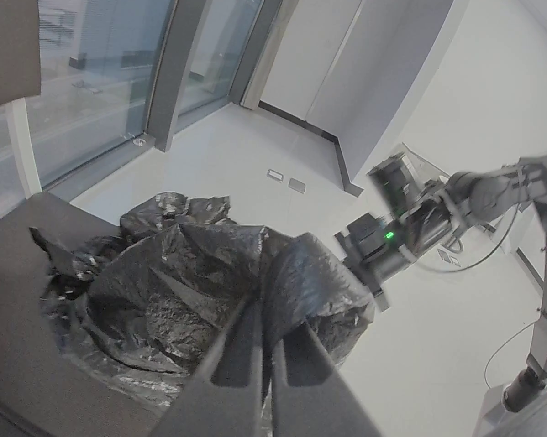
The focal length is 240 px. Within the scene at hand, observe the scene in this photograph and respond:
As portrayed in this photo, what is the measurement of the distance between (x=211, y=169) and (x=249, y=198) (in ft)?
0.972

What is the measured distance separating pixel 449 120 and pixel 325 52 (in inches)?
65.93

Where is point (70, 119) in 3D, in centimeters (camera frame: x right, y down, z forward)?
(-76.7, -33.8, 64.7)

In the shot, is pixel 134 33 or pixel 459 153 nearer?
pixel 134 33

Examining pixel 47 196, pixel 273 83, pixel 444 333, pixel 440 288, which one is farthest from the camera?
pixel 273 83

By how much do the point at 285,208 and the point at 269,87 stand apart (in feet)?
6.039

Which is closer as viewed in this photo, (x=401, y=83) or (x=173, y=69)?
(x=173, y=69)

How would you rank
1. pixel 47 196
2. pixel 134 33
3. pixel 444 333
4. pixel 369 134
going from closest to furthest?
pixel 47 196 → pixel 134 33 → pixel 444 333 → pixel 369 134

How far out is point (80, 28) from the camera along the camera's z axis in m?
0.456

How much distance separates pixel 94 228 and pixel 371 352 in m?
1.038

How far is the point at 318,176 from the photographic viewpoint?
189.9cm

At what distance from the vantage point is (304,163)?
1.969 meters

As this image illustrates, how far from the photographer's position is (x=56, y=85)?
509 mm

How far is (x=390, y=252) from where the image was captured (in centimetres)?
26.5

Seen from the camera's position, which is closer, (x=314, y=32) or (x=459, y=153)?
(x=314, y=32)

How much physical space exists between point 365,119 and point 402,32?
992mm

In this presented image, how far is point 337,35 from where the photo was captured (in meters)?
2.047

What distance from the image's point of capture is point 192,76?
1.374 metres

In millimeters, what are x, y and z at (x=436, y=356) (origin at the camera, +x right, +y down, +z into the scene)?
(801, 715, 989)

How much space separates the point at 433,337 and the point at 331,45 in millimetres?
2730

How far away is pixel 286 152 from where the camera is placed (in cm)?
198.6

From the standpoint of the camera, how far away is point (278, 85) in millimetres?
2464

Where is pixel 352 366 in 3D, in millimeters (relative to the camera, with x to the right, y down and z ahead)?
(294, 566, 820)
